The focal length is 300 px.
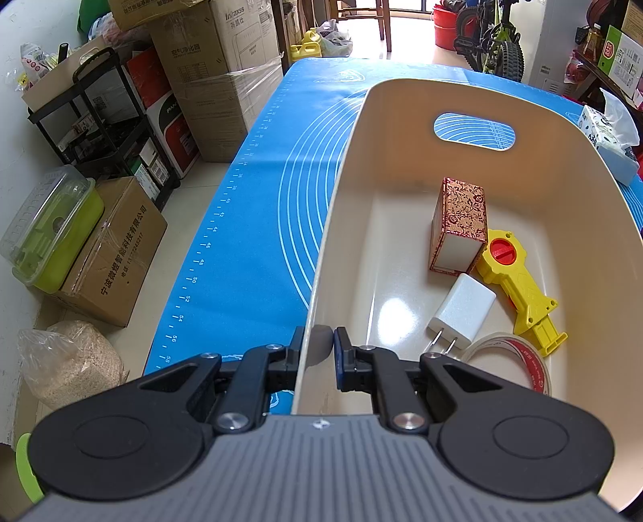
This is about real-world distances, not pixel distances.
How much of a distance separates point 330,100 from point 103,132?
0.715 m

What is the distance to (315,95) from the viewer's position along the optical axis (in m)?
0.432

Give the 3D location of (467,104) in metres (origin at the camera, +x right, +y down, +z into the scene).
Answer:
(0.129, -0.141, 0.217)

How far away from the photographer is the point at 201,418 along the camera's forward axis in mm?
68

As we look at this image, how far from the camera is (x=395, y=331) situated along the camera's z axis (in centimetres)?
22.6

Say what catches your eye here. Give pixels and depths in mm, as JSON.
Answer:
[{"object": "white charger", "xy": [462, 311], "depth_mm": 204}, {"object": "tape roll", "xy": [510, 361], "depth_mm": 198}, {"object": "patterned box", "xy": [458, 225], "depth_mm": 208}, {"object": "cream bin", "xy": [482, 100], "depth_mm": 209}, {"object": "yellow toy", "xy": [519, 285], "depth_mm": 210}]

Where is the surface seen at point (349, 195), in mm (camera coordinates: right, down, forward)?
(15, -39, 170)

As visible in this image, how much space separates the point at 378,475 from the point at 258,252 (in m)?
0.253

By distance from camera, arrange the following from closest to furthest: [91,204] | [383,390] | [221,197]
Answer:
[383,390] → [221,197] → [91,204]

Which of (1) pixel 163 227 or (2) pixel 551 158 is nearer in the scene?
(2) pixel 551 158

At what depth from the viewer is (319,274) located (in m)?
0.117

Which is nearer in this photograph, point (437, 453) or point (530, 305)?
point (437, 453)

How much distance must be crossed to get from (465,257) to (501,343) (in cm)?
7.6

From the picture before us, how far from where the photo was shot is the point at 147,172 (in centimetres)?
88.8

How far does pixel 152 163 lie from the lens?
0.905 metres

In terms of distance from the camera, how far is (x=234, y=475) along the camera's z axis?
0.142 ft

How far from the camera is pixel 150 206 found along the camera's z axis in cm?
84.4

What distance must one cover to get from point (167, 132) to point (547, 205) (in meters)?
1.125
